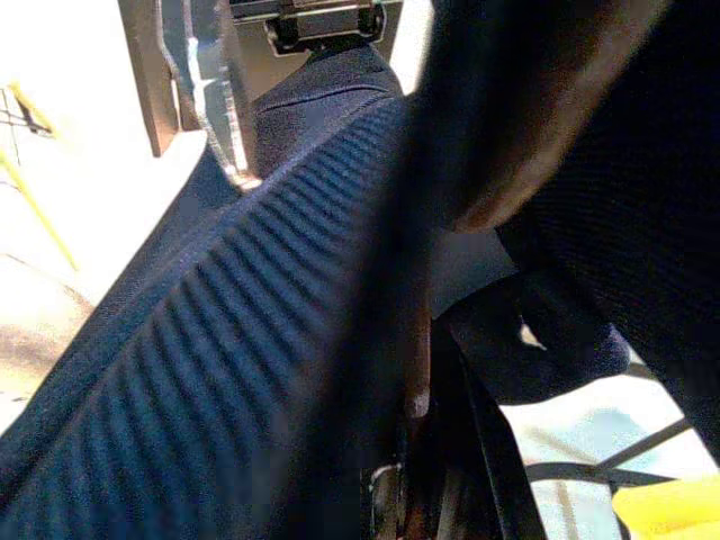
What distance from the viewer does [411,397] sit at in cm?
7.2

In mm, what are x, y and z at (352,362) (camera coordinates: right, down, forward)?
(-1, 13, 60)

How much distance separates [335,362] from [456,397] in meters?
0.025

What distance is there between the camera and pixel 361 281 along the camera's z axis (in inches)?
2.45

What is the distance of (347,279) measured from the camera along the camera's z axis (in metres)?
0.061

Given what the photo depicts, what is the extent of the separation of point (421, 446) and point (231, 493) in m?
0.031

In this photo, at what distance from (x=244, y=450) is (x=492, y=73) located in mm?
65

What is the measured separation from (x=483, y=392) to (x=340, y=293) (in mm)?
31

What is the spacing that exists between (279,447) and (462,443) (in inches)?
1.19

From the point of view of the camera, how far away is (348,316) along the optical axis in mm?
60

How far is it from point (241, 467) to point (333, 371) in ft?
0.049

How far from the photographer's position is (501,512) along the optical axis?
61mm

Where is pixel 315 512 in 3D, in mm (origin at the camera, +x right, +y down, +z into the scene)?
(-5, 30, 55)

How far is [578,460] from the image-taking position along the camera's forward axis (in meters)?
0.844

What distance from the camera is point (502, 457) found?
66 millimetres

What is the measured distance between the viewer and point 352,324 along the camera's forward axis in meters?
0.060

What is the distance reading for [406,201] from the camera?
0.071 meters

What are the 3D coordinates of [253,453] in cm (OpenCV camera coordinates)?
(-1.1, 2.1, 4.9)
